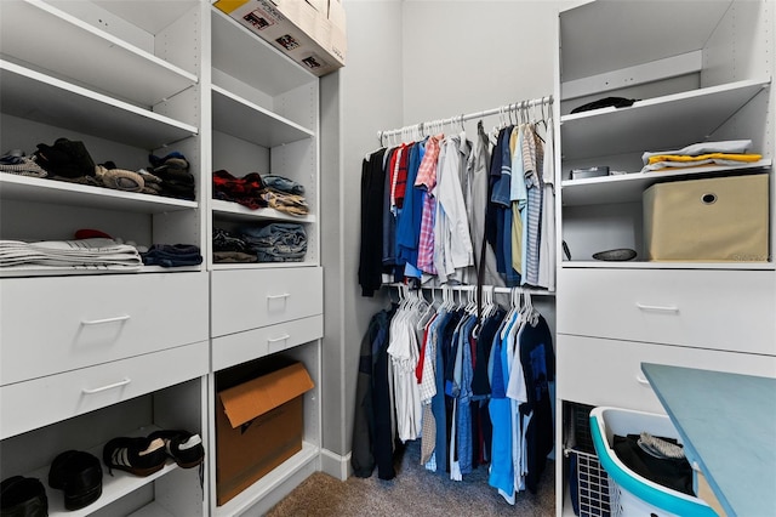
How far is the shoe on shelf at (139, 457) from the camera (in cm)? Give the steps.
Edges: (102, 457), (168, 457)
Physical size ~ 22.0 cm
Apparent size = 168 - 102 = 66 px
Focal length ~ 320 px
Distance = focal length * physical size / apparent size = 320 * 22.0 / 66 = 106.7 cm
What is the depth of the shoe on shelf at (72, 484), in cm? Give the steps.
Edges: (75, 449), (75, 510)
Physical size ~ 18.1 cm
Apparent size = 510 - 449 = 61 px
Distance = focal length * physical size / apparent size = 320 * 18.1 / 61 = 95.0 cm
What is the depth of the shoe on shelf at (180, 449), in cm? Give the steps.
Edges: (149, 437), (201, 437)
Physical size ~ 18.0 cm
Apparent size = 201 - 149 = 52 px
Distance = focal length * physical size / apparent size = 320 * 18.0 / 52 = 110.8 cm
